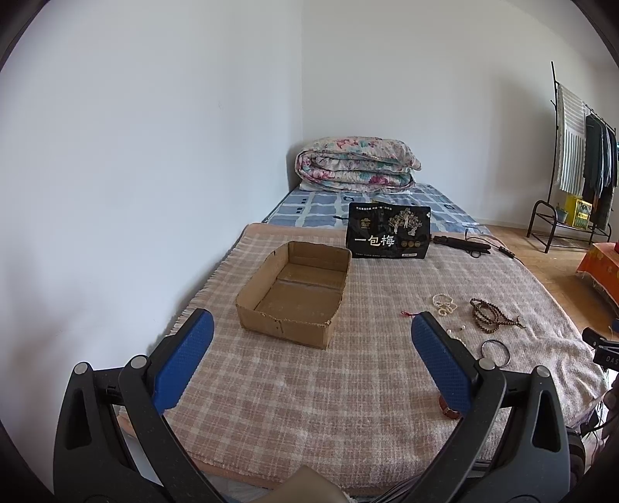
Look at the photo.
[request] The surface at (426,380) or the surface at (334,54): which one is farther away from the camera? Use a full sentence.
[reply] Of the surface at (426,380) and the surface at (334,54), the camera is farther from the surface at (334,54).
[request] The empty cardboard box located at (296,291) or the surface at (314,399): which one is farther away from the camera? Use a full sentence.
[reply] Of the empty cardboard box located at (296,291) and the surface at (314,399), the camera is farther from the empty cardboard box located at (296,291).
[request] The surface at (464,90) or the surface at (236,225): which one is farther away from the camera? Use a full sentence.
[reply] Of the surface at (464,90) and the surface at (236,225), the camera is farther from the surface at (464,90).
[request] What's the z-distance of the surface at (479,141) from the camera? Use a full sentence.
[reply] The surface at (479,141) lies at roughly 149.2 cm from the camera.
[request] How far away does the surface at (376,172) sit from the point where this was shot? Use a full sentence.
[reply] The camera sees the surface at (376,172) at a depth of 133.7 cm.
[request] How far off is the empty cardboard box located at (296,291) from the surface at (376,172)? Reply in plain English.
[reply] Straight-line distance, the surface at (376,172) to the empty cardboard box located at (296,291): 107.0 cm.
